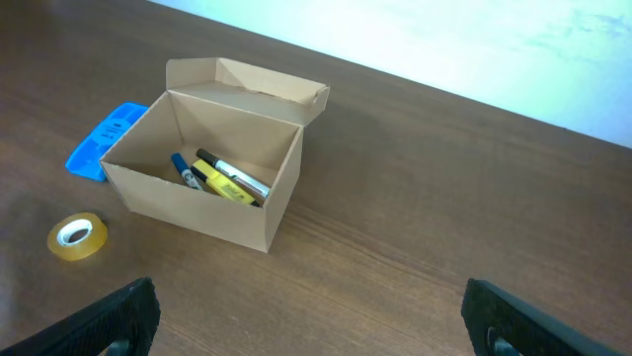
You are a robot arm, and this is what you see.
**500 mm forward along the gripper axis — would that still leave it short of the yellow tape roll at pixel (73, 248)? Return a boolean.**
false

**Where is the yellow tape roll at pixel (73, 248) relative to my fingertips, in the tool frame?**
left 277 mm, then down 155 mm, then forward 224 mm

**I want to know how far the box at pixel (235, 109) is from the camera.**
415 mm

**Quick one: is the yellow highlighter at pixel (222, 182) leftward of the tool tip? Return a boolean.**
true

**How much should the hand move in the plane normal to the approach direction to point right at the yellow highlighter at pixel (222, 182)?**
left 128 mm, then down 121 mm

